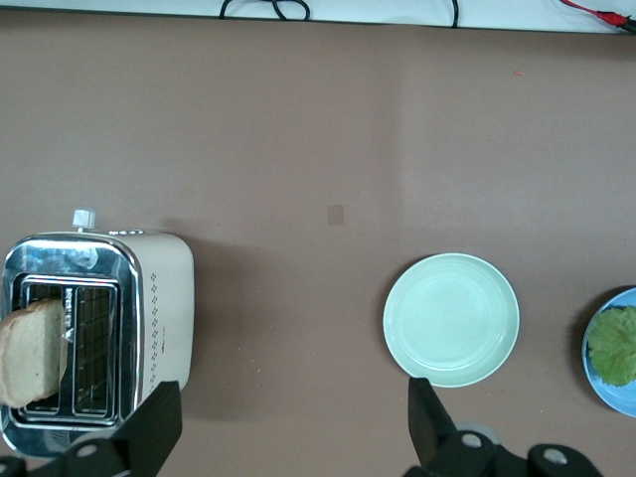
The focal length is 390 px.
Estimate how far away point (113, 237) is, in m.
0.42
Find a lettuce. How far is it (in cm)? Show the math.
Position in the image: (612, 330)
Edge pixels: (612, 308), (612, 384)
Span in pixels = 384 - 308 = 76 px
Real span ≈ 10.6 cm
Distance = focal length * real span / span in pixels = 390 * 10.6 / 76 = 54.4 cm
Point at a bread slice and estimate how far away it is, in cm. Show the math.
Position in the image: (32, 347)
Edge pixels: (32, 303), (32, 400)
Span in pixels = 400 - 303 = 97 px
Real span ≈ 10.0 cm
Distance = focal length * real span / span in pixels = 390 * 10.0 / 97 = 40.2 cm
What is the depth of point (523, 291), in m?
0.58
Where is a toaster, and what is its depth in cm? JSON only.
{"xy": [122, 283], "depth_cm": 40.2}
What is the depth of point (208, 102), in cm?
57.3
